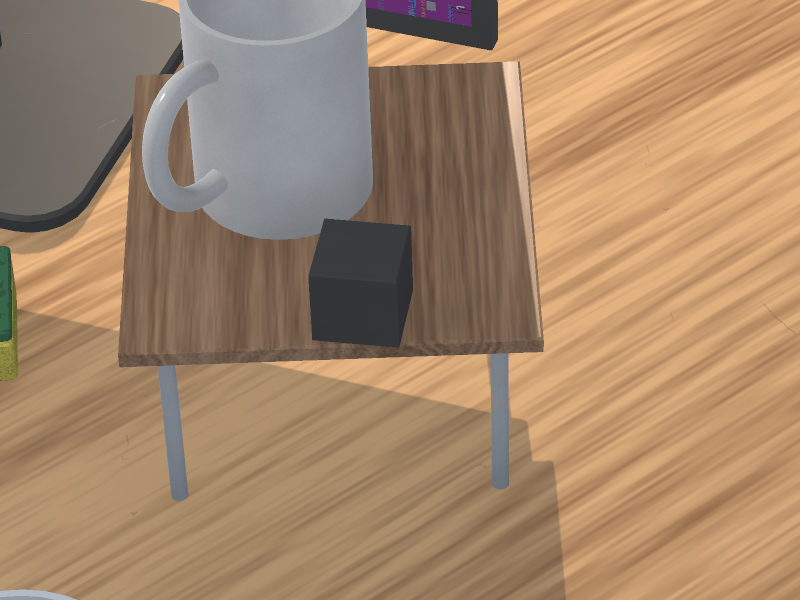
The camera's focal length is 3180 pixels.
> Where along the depth axis is the mug at (268, 115), counting from the camera? (in metres) Return JSON.
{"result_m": 1.23}
> Where along the depth axis is the cube at (361, 283), counting from the camera? (in metres) Return JSON.
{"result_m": 1.20}
> Where along the depth axis is point (381, 409), counting from the camera? (in metres) Return JSON.
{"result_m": 1.33}
> Where along the depth axis is point (98, 130), counting from the camera? (in metres) Return JSON.
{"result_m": 1.46}
> Where along the depth axis is point (546, 295), counting from the camera? (in metres) Return JSON.
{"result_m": 1.38}
> Where along the depth axis is point (376, 301), counting from the camera? (in metres) Return JSON.
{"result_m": 1.20}
> Say the depth of point (1, 123). (in metres) Return JSON.
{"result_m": 1.47}
> I'd like the distance from the camera to point (316, 225). (in metres) Return JSON.
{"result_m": 1.27}
